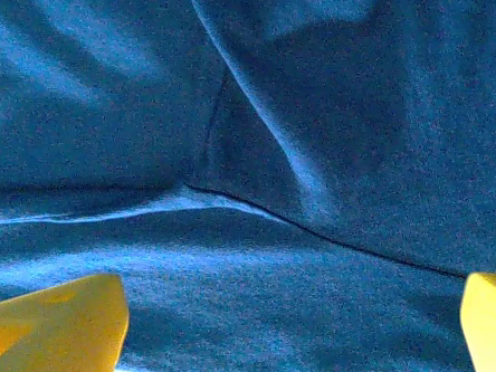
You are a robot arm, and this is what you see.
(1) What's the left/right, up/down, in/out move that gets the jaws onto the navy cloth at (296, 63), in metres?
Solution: 0.002 m to the right, 0.025 m up and 0.085 m forward
